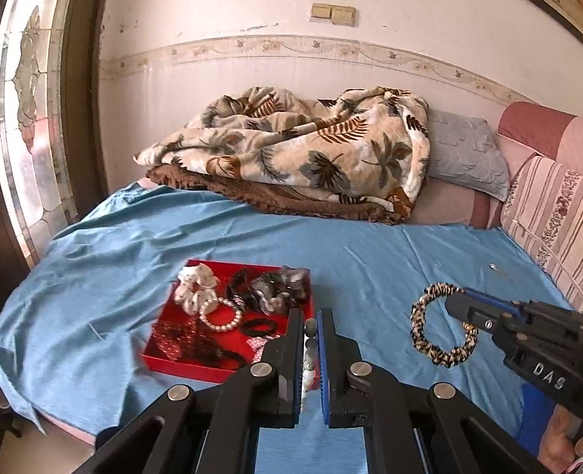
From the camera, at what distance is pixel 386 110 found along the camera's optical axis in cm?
75.8

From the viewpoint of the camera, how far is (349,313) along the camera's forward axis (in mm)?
447

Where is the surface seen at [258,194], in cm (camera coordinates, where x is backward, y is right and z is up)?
(-77.0, -9.8, 12.4)

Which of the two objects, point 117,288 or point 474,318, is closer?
point 474,318

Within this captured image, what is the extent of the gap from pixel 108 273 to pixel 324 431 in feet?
1.652

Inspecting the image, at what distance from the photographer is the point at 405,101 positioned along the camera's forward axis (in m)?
0.772

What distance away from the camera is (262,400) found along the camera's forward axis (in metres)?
0.069

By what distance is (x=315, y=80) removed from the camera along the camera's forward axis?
2.928ft

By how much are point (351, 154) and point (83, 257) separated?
0.725m

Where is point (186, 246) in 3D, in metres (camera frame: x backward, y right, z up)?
(-0.565, -0.233, -0.019)

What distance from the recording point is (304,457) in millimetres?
230

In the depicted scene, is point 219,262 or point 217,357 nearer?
point 217,357

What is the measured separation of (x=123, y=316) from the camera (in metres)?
0.374

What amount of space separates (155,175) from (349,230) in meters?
0.712

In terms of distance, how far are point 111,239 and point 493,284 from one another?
3.145ft

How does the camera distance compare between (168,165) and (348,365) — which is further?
(168,165)

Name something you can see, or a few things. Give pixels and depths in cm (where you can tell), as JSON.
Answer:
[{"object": "leopard-print scrunchie", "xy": [420, 325]}, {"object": "leaf-print blanket", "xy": [313, 150], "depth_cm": 70.5}, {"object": "red tray", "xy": [169, 362], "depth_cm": 28.7}, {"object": "grey pillow", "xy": [466, 155], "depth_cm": 70.4}, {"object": "blue sheet", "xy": [379, 259], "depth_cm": 59.5}, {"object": "pearl bracelet", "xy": [222, 314]}]

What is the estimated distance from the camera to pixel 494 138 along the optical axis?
808mm
